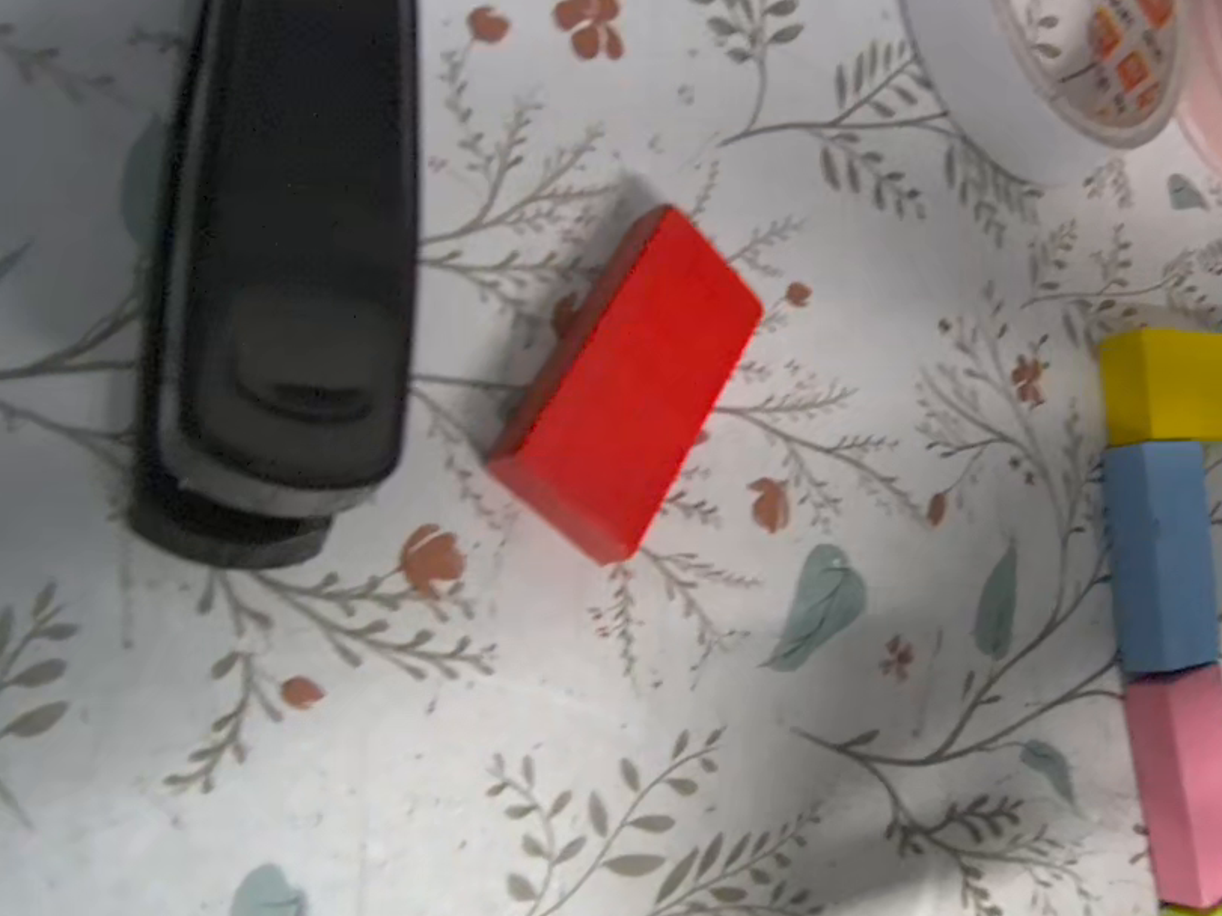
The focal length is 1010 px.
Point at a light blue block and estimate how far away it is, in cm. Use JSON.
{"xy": [1154, 479], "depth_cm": 28.1}
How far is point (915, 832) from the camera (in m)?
0.241
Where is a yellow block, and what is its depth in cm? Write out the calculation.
Position in the image: (1174, 384)
Edge pixels: (1180, 330), (1183, 439)
Span in the image = √((1183 - 1180)² + (439 - 330)²) = 109 px
Real span ≈ 3.0 cm
Distance from the camera = focal length × real span / span in the image = 1010 × 3.0 / 109 = 27.8 cm
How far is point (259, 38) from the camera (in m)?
0.132
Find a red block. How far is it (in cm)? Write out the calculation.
Position in the image: (612, 416)
Edge pixels: (550, 522), (711, 248)
Span in the image = √((711 - 550)² + (522 - 248)²) = 318 px
Real span ≈ 6.1 cm
Distance from the camera = focal length × real span / span in the image = 1010 × 6.1 / 318 = 19.4 cm
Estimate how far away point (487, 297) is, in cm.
18.9
